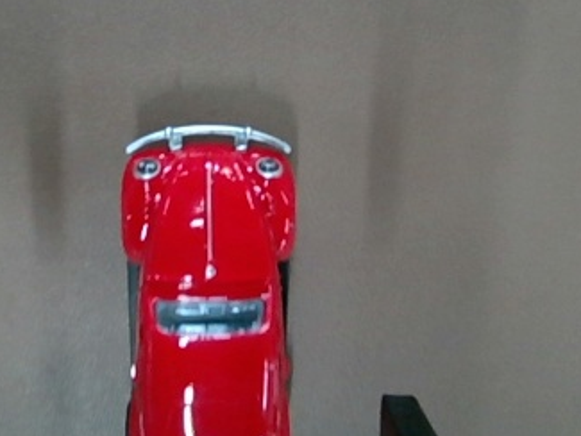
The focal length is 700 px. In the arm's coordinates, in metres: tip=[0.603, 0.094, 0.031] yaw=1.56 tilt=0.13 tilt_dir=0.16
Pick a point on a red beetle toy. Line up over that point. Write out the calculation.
Red beetle toy: at (206, 329)
Where the gripper would land: (180, 404)
Offset right in the picture ≈ 0.007 m
Offset up in the picture ≈ 0.018 m
Picture right, in the arm's axes = (cos(yaw), sin(yaw)) = (cos(1.56), sin(1.56)) = (0.011, 1.000)
Picture up, in the arm's axes = (-sin(yaw), cos(yaw)) = (-1.000, 0.011)
Move = offset right * picture right + offset up * picture up = 0.007 * (0.011, 1.000) + 0.018 * (-1.000, 0.011) = (-0.018, 0.007) m
Goal = tip + move = (0.603, 0.094) + (-0.018, 0.007) = (0.585, 0.101) m
Length of the move = sqrt((-0.018)^2 + 0.007^2) = 0.019 m
Lined up before the move (within 0.02 m)? 0.019 < 0.02, so yes
